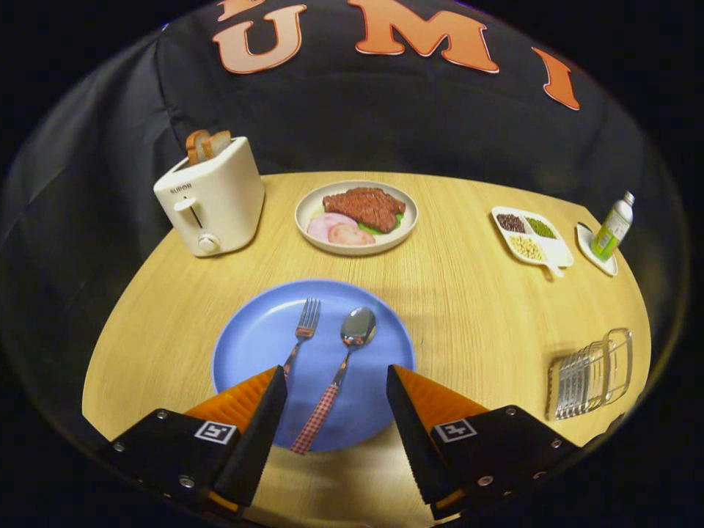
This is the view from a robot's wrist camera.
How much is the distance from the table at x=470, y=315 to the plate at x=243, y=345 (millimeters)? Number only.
274
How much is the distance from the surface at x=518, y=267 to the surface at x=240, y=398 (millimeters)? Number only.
394
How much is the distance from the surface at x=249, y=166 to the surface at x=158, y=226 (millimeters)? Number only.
575
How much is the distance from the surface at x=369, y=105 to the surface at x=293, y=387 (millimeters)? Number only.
673
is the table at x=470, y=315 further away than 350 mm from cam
No.
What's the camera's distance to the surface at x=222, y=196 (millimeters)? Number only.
288
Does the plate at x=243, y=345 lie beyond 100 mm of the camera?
Yes.
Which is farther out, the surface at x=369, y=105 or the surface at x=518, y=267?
surface at x=369, y=105
